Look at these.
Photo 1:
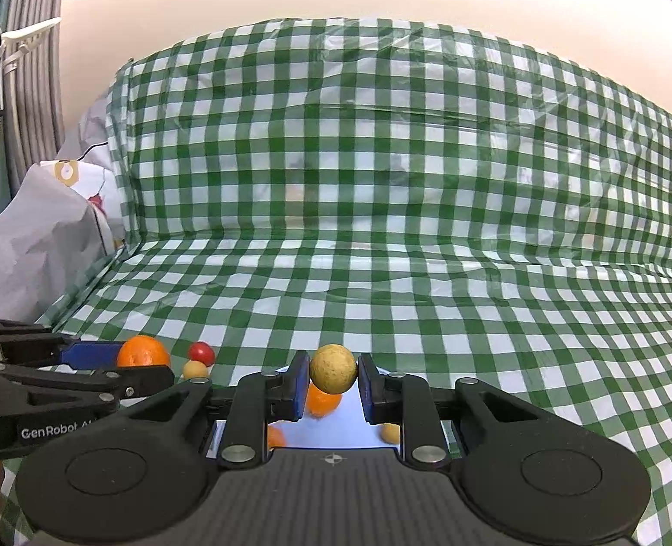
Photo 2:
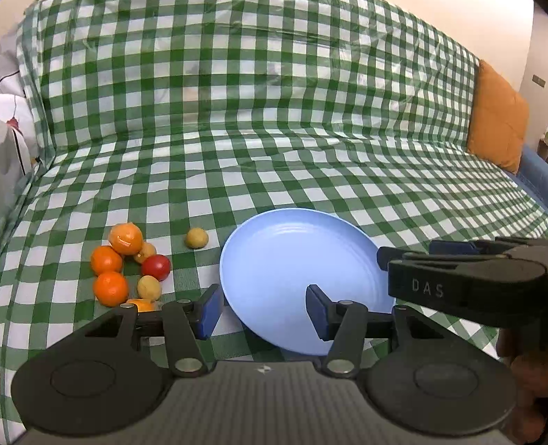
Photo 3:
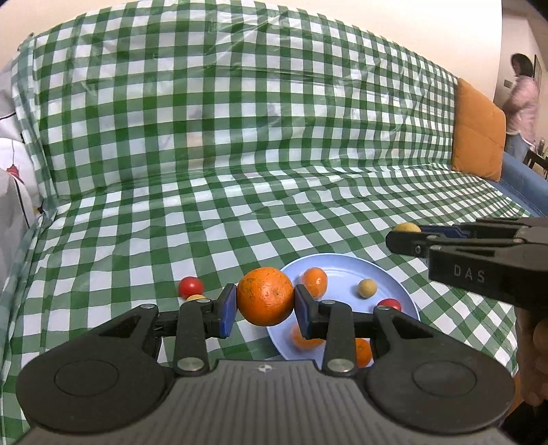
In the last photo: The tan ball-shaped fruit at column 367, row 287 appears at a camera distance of 32.1cm.
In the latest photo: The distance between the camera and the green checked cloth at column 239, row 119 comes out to 53.4cm.
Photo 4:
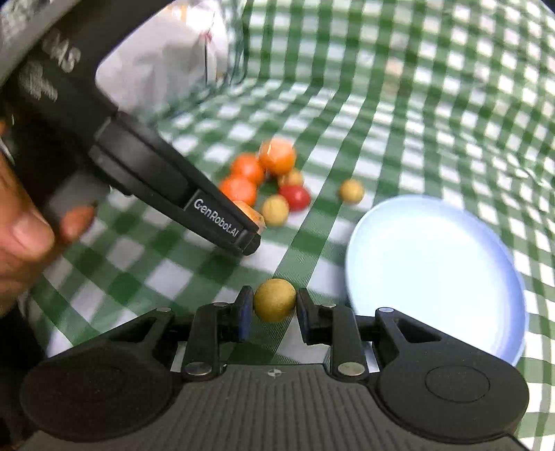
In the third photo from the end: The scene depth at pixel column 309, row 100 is 58.9cm.
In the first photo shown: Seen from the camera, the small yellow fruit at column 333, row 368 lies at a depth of 13.0cm.
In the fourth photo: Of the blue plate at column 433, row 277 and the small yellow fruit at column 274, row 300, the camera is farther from the blue plate.
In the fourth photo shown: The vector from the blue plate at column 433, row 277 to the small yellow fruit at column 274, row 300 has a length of 19.5cm.
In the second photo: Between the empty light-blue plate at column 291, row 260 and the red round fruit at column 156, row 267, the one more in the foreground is the red round fruit.
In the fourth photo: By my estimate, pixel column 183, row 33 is 37.0cm from the camera.
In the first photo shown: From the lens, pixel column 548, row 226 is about 54.9cm away.
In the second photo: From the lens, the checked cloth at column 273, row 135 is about 55.0cm away.
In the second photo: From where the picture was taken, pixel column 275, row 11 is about 44.3cm away.
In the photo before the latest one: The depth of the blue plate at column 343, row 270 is 35.9cm.
